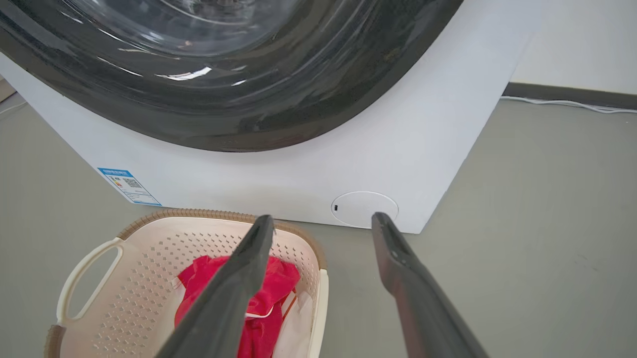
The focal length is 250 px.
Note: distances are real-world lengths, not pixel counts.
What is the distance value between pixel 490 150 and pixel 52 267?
99.4cm

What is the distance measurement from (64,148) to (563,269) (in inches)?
48.84

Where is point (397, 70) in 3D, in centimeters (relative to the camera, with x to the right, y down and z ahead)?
(6.3, -8.8, 19.2)

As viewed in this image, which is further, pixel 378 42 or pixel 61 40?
pixel 61 40

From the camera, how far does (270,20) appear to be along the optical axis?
20.9cm

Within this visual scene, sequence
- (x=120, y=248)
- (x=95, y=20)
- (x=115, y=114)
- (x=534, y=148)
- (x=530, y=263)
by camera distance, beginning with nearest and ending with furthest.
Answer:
(x=95, y=20) → (x=115, y=114) → (x=120, y=248) → (x=530, y=263) → (x=534, y=148)

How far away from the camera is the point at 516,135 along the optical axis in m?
0.614

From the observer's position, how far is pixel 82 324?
0.903ft

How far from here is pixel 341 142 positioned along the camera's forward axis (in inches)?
11.50

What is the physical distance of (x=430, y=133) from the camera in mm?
263

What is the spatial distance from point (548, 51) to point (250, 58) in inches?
36.49

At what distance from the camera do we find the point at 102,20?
0.722 feet

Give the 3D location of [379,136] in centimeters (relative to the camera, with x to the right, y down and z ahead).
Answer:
(7.0, -5.0, 27.6)

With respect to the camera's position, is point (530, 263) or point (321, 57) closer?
point (321, 57)

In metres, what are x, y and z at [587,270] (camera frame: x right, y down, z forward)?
(0.468, 0.155, 0.398)

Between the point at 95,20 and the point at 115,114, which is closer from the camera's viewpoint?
the point at 95,20

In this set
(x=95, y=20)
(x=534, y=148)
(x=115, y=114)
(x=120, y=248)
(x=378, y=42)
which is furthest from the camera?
(x=534, y=148)

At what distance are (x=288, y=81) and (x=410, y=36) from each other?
0.107m

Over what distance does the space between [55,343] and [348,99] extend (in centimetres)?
40.6

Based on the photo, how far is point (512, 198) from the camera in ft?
1.628

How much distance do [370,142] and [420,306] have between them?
23.6cm

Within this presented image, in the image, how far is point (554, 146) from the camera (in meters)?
0.583

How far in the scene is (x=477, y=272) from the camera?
1.341ft
